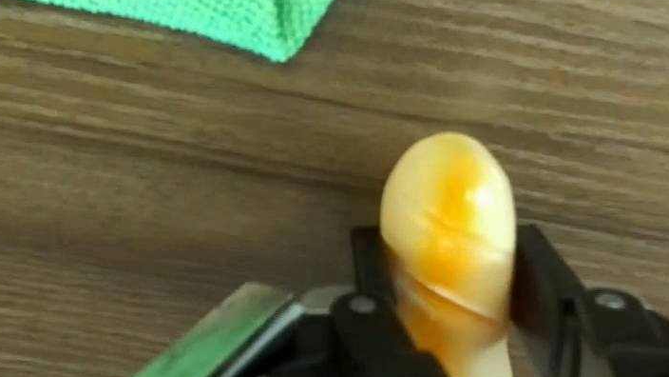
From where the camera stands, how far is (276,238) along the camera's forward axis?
0.599 ft

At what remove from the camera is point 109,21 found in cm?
16.2

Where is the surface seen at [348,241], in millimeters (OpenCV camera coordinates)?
(4, 14, 184)

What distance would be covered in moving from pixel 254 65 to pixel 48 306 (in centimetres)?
8.5

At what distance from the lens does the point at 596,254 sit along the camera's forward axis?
0.621 ft

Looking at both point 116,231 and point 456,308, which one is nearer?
point 456,308

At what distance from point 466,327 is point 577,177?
0.188 feet

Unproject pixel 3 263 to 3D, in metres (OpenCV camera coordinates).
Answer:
(-0.086, 0.019, 0.181)

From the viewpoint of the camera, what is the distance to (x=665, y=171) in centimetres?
18.2

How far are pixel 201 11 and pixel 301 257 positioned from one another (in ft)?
0.22

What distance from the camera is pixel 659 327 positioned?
12.8cm

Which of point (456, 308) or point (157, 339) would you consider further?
point (157, 339)

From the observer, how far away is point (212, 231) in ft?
0.59

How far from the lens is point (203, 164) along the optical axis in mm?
175

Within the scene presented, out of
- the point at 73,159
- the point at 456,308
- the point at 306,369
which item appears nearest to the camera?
the point at 306,369

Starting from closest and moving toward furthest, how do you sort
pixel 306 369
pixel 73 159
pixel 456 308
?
pixel 306 369 < pixel 456 308 < pixel 73 159

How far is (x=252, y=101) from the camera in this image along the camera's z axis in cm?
17.0

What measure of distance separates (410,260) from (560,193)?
0.06 meters

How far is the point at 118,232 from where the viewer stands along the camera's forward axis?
18.0 centimetres

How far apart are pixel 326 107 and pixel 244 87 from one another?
20 millimetres

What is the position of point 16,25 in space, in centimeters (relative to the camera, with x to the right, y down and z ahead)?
(-7.3, -3.7, 16.1)

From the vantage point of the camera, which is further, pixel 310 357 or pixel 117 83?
pixel 117 83

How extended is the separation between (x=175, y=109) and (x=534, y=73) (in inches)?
3.47
